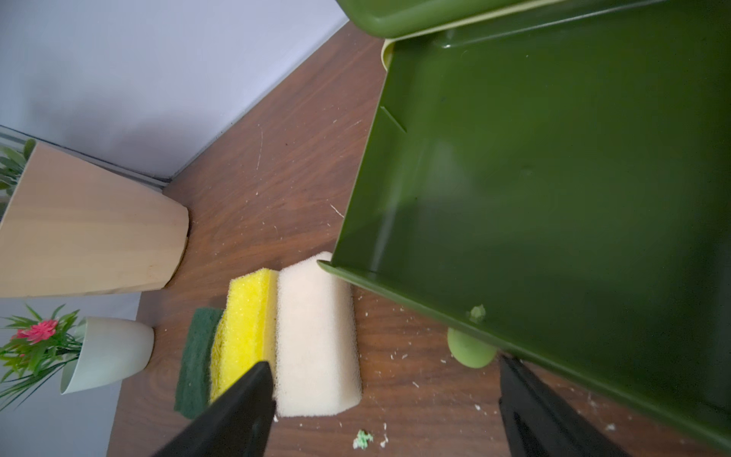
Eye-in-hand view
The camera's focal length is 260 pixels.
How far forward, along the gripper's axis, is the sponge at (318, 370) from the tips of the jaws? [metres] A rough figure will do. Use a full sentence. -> In the gripper's forward direction, the gap from the tips to the sponge at (318, 370) measures 0.07 m.
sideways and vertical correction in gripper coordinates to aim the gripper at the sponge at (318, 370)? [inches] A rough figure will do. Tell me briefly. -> It's 2 in left and 4 in down.
